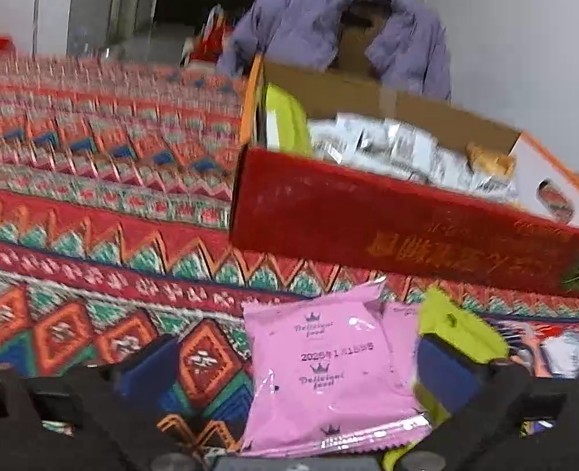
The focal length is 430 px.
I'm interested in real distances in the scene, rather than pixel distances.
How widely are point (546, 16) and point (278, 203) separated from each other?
1.342m

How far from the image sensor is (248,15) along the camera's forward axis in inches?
42.98

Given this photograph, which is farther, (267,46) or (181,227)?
(267,46)

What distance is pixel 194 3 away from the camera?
3.986 metres

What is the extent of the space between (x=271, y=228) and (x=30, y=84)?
0.364 meters

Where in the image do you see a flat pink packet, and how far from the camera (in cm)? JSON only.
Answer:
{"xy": [326, 379], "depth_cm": 16.6}

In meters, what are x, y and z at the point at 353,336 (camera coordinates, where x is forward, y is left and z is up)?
(0.180, -0.027, -0.044)

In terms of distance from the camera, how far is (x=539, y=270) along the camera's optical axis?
283mm

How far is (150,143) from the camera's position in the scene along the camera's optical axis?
348 mm

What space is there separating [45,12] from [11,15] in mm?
249

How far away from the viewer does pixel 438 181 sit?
0.394m

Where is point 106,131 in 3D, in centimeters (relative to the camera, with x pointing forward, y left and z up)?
(35.2, 16.4, 9.3)

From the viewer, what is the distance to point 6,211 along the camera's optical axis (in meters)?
0.237

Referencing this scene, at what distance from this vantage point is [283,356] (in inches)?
6.96

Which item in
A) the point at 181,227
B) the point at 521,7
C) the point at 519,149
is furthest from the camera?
the point at 521,7

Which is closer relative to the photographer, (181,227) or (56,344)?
(56,344)

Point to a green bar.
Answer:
(458, 334)

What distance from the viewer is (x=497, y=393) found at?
8.1cm

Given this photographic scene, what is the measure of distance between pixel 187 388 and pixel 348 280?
0.415ft
